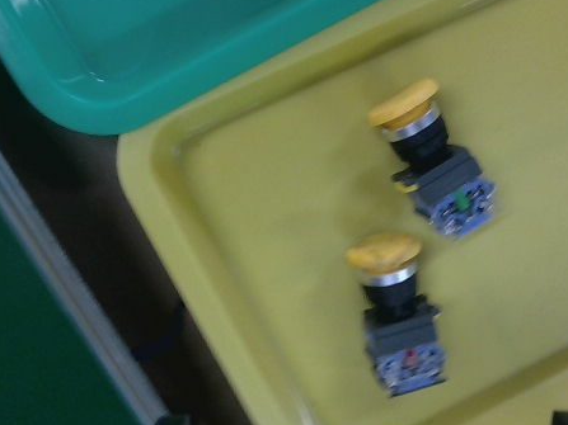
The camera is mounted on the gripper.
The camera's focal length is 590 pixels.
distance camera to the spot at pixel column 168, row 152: 28.2 centimetres
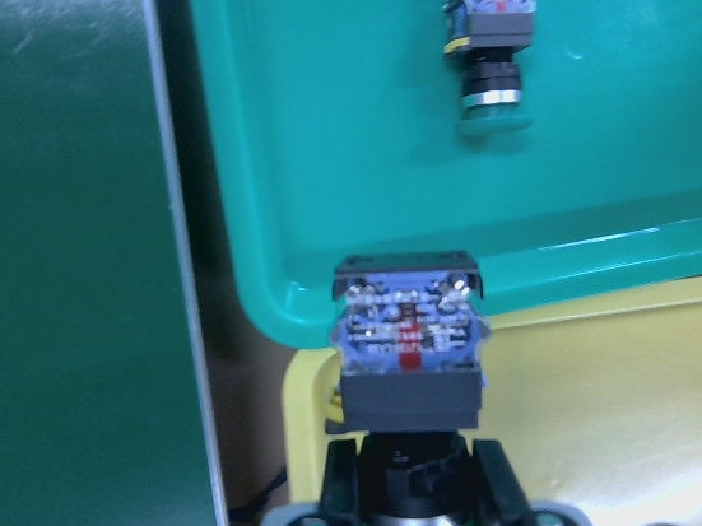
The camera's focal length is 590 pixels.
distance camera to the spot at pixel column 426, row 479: 13.2 centimetres
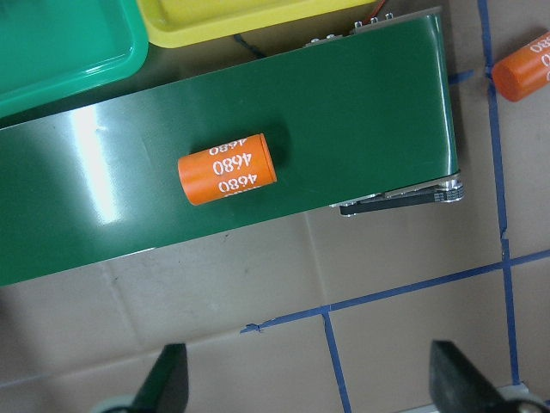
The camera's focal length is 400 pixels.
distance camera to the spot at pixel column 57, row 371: 52.0 centimetres
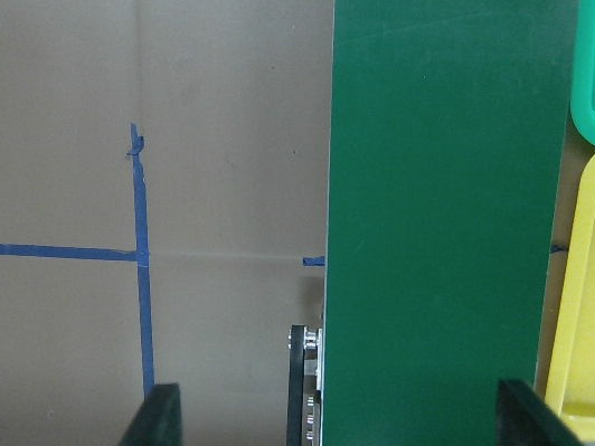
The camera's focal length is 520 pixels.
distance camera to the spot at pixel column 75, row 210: 44.0 centimetres
